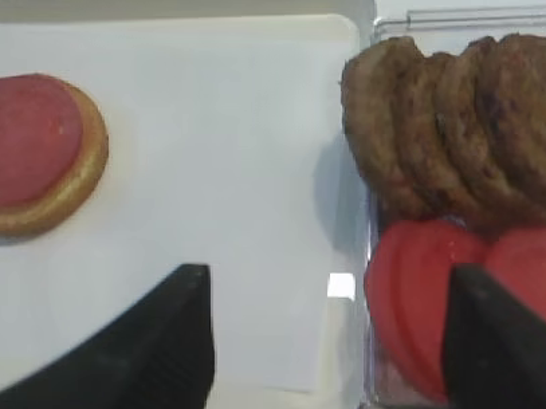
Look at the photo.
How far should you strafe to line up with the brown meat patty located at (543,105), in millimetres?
Right by 102 millimetres.

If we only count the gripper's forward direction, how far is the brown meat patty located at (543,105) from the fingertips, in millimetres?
About 194 millimetres.

